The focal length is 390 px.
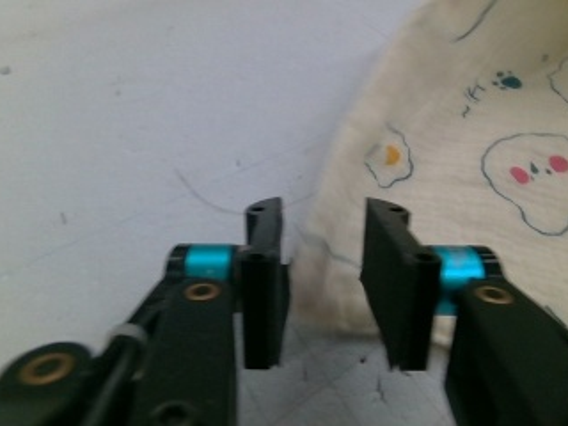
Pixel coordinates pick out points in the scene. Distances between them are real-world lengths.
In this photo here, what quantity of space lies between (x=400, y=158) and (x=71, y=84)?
0.508 feet

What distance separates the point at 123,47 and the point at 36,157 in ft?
0.275

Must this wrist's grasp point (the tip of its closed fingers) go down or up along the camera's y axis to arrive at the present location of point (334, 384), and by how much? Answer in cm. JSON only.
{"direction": "down", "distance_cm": 4.0}

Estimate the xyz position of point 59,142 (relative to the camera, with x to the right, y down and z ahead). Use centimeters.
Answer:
(-9.2, -2.9, 15.7)

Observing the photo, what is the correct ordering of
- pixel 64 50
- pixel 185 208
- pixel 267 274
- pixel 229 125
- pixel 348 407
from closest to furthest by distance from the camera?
pixel 267 274
pixel 348 407
pixel 185 208
pixel 229 125
pixel 64 50

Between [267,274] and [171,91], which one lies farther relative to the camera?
[171,91]

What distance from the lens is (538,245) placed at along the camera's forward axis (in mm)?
128

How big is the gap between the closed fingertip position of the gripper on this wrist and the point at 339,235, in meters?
0.014

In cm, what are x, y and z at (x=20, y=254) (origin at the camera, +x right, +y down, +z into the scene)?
(-8.6, 1.4, 12.5)

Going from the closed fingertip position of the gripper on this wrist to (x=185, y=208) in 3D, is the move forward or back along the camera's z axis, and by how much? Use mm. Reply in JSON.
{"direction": "forward", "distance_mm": 27}

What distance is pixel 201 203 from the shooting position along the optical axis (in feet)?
0.469

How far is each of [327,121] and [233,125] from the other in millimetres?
42

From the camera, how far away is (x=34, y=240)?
0.129 m

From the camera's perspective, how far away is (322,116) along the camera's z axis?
177mm

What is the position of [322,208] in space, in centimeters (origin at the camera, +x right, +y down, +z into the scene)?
(1.3, -0.1, 12.7)

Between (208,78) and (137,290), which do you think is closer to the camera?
(137,290)

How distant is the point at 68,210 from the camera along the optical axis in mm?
137

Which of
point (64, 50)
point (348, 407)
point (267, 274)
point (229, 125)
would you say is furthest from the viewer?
point (64, 50)

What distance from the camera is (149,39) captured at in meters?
0.208

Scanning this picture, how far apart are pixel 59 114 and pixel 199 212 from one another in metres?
0.084

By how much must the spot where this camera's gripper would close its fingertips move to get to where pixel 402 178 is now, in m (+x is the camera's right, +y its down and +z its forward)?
(0.036, -0.021, 0.037)

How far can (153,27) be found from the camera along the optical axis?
21.7 cm

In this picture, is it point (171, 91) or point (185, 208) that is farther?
point (171, 91)

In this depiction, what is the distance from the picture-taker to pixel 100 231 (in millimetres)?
133

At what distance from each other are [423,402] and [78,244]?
11.7cm

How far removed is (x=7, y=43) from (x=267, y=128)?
0.147 meters

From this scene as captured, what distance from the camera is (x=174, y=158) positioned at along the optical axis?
15.6 centimetres
